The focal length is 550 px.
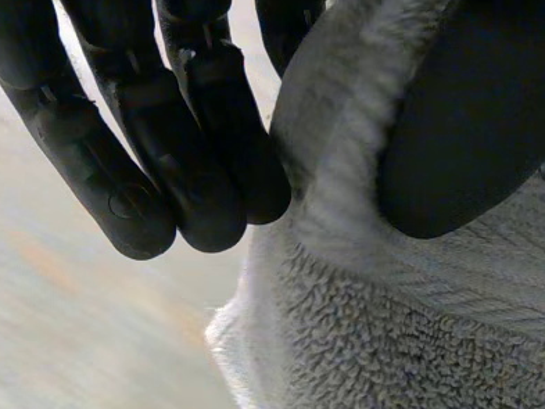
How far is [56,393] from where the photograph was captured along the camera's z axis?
476 millimetres

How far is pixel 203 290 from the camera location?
484mm

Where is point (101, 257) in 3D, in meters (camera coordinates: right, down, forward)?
(-0.158, 0.050, 0.503)

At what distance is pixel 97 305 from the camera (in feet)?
1.613

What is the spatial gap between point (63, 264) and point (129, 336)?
9.5cm

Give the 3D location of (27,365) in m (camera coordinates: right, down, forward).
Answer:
(-0.226, 0.148, 0.486)

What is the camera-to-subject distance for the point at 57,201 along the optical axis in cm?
52.2

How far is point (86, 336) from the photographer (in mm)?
486

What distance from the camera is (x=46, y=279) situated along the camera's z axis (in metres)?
0.504

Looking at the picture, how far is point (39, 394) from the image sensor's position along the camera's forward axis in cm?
47.8

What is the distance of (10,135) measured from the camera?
0.545 meters

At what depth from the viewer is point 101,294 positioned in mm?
494

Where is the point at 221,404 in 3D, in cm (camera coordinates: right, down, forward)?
(-4.4, 17.3, 45.6)

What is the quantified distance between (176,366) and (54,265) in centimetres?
15.2
